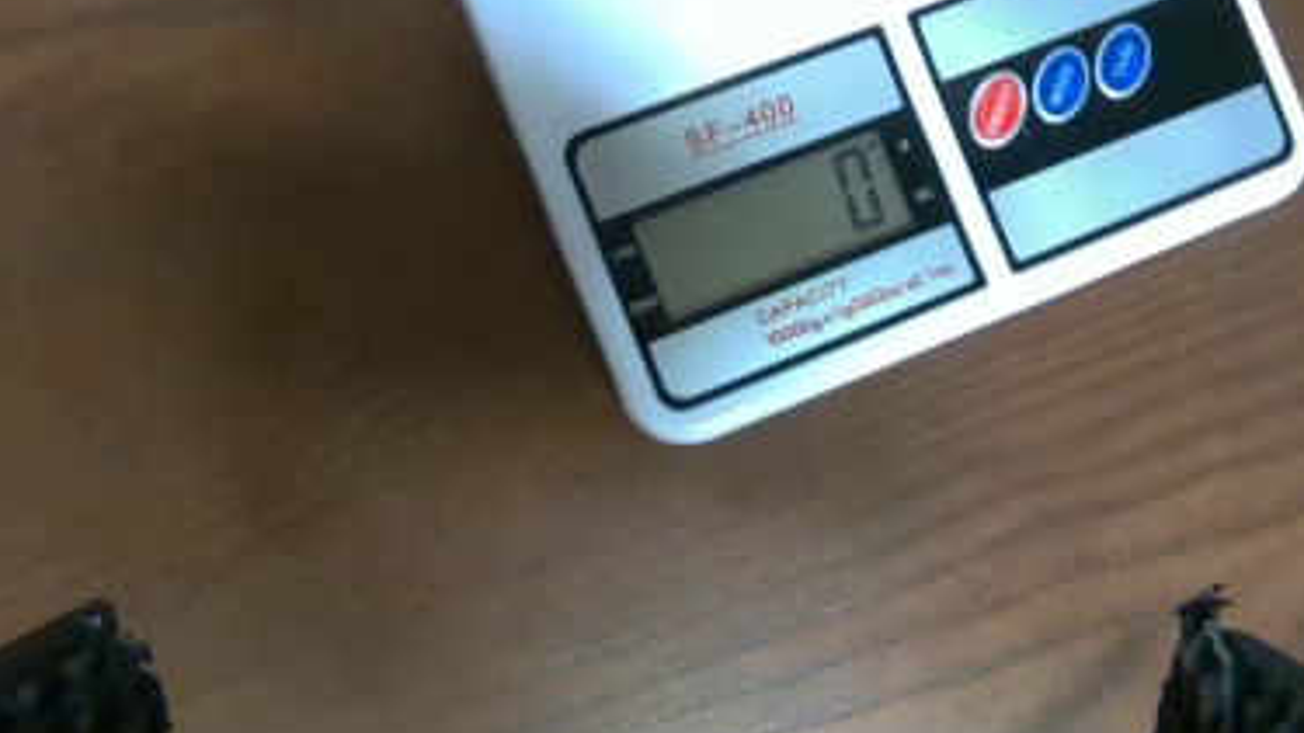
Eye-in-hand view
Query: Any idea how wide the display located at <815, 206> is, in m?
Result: 0.020 metres
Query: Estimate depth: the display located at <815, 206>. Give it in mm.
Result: The depth is 217 millimetres.
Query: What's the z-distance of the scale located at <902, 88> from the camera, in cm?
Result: I'd say 22.1 centimetres.
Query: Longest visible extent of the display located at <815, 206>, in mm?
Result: That's around 51 millimetres.
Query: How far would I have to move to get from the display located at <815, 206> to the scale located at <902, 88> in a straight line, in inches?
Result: About 1.2 inches apart.
